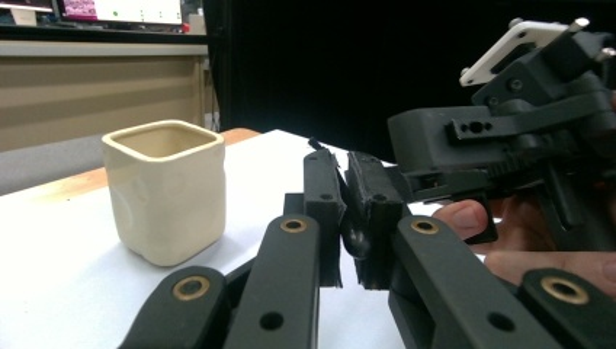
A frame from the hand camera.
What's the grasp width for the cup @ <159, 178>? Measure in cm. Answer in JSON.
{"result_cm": 9.4}
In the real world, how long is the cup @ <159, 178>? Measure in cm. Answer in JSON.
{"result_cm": 13.4}
